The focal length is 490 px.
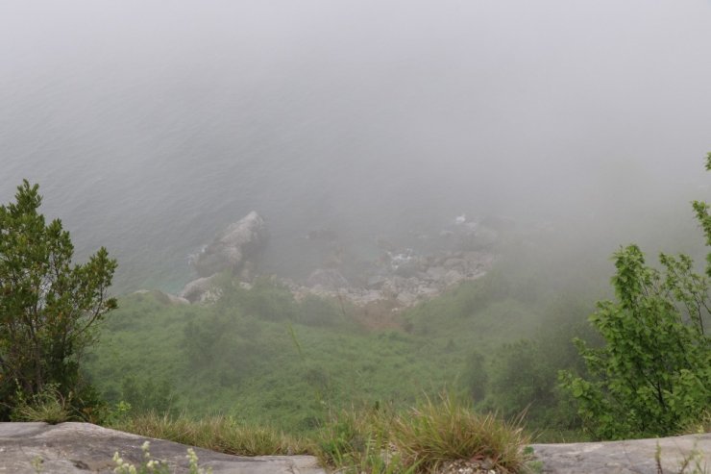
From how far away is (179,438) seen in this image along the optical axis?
9555mm

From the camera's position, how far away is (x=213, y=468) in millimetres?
7512

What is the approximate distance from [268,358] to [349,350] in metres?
7.94

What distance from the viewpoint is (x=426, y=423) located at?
6348mm

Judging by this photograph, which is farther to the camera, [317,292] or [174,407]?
[317,292]

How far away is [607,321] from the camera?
13.6 m

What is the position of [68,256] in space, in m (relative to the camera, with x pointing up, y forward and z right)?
(-0.51, 13.09, -7.66)

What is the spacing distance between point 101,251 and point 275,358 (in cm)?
3590

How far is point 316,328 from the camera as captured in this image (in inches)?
2249

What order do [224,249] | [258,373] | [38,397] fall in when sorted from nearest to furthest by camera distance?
[38,397] → [258,373] → [224,249]

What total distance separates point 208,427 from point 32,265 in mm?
6294

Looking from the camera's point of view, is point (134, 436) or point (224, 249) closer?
point (134, 436)

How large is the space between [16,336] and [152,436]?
18.6 ft

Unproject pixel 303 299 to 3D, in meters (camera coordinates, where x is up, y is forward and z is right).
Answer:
(-7.80, 61.19, -6.54)

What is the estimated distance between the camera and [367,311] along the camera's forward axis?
61.5 metres

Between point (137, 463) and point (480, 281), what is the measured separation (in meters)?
57.8

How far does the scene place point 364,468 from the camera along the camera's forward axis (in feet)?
19.7

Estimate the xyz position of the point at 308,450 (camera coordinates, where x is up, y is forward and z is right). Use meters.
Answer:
(-3.82, 8.77, -0.83)

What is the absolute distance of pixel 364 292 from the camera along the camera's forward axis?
66.0 metres

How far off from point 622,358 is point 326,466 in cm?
1042

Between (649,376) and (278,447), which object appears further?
(649,376)

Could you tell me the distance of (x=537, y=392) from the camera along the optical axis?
122ft

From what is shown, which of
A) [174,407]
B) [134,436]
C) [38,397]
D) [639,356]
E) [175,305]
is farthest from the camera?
[175,305]
